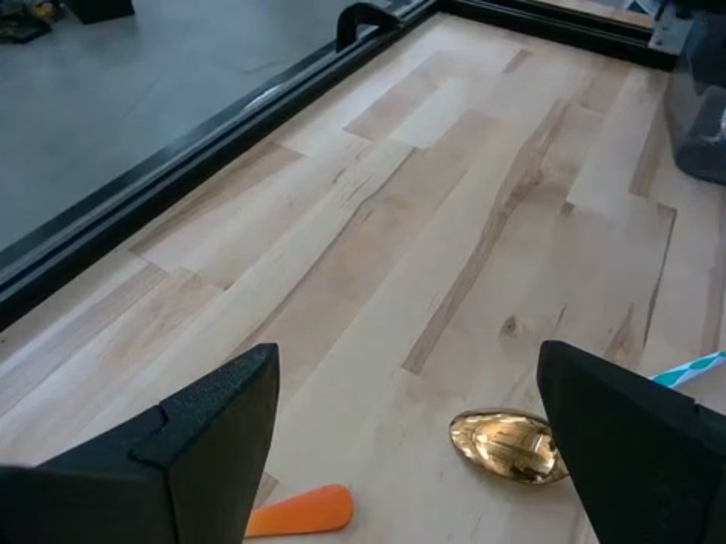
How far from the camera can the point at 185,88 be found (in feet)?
7.79

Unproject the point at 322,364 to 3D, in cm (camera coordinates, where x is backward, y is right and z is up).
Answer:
(-30.8, -2.5, -5.9)

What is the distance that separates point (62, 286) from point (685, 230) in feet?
1.59

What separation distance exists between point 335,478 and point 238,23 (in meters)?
3.12

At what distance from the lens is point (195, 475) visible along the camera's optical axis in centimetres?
6.6

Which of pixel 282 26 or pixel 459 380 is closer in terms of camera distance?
pixel 459 380

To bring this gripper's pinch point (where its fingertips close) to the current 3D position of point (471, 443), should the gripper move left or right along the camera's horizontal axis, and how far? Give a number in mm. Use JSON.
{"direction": "right", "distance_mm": 49}

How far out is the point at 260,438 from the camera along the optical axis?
9.3 centimetres

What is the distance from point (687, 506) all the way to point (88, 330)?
33.9cm

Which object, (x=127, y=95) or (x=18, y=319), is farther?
(x=127, y=95)

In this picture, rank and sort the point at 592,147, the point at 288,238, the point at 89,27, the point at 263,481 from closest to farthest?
the point at 263,481, the point at 288,238, the point at 592,147, the point at 89,27

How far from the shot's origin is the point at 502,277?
1.190 feet

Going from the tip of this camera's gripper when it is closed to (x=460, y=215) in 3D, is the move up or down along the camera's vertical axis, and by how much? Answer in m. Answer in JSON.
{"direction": "up", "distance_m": 0.067}

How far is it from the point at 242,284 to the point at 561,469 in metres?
0.23

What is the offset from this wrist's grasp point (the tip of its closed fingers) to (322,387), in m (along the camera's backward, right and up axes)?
(-0.188, -0.035, -0.050)

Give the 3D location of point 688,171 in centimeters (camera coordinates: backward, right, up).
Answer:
(-45.5, 30.6, 9.4)

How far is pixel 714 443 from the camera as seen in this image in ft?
0.20

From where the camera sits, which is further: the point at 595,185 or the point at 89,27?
the point at 89,27

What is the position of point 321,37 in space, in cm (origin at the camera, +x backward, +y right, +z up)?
(-278.1, -23.6, 133.2)

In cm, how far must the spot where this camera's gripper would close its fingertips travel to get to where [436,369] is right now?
20.6

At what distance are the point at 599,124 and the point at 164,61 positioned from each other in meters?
2.57

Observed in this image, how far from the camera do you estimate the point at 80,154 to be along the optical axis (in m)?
2.01

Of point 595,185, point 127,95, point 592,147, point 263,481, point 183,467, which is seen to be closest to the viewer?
point 183,467

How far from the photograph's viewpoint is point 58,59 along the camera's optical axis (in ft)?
8.30

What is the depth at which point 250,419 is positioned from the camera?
3.41 inches

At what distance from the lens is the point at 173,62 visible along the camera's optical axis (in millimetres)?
2541

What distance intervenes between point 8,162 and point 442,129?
2.12m
